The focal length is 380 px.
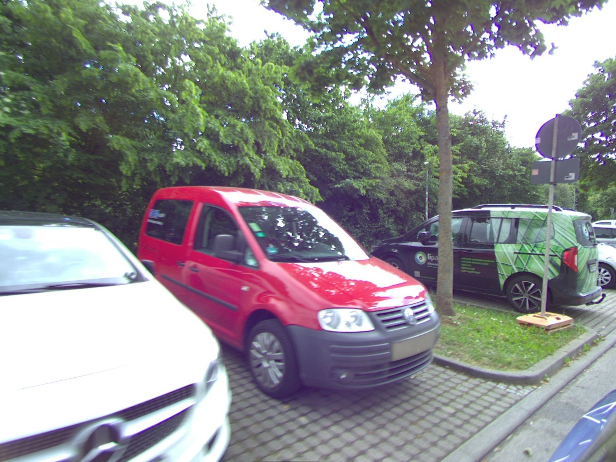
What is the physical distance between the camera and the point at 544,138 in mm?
5790

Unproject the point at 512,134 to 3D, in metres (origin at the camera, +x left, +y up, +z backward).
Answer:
(-12.98, 5.91, -25.01)

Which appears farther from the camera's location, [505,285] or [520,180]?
[520,180]

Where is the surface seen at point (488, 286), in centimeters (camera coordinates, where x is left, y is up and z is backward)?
(-333, -99, -729)

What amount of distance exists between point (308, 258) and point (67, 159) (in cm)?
760

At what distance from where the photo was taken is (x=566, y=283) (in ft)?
21.0

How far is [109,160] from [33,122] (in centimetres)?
292

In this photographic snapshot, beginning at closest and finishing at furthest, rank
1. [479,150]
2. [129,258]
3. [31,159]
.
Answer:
[129,258]
[31,159]
[479,150]

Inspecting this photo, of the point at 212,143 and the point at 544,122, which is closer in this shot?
the point at 544,122

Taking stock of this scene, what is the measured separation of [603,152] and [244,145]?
25.7 m

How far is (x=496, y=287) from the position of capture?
23.6 ft

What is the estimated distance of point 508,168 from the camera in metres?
20.2

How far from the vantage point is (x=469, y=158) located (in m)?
19.7

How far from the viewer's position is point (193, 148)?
9433 millimetres

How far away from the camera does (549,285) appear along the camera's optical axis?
6.56 meters

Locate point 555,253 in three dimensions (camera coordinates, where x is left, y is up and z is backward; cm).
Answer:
(-405, -35, -650)

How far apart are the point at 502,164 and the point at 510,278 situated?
1496 cm

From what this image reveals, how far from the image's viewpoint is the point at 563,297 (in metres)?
6.43

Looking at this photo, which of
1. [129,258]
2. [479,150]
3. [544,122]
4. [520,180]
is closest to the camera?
[129,258]

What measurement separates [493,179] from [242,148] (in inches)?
625

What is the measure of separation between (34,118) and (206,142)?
12.2ft

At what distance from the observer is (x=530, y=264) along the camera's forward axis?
22.0 ft

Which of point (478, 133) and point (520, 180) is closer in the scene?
point (478, 133)
